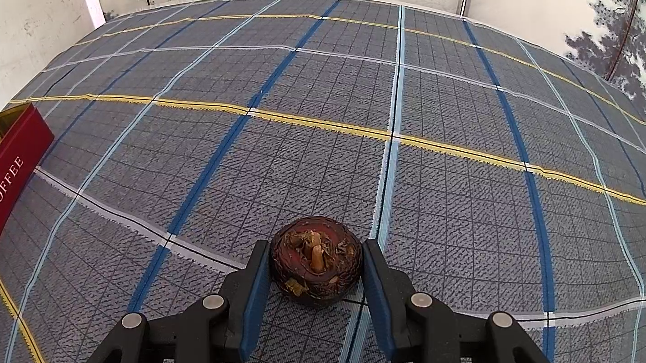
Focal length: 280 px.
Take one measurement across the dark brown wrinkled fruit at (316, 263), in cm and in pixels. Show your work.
Physical size ≈ 3.6 cm
Opposite edges: (316, 216), (316, 305)
Size in pixels = 305 − 216 = 89 px
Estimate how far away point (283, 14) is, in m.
0.35
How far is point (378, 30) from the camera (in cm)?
30.1
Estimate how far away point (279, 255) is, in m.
0.10
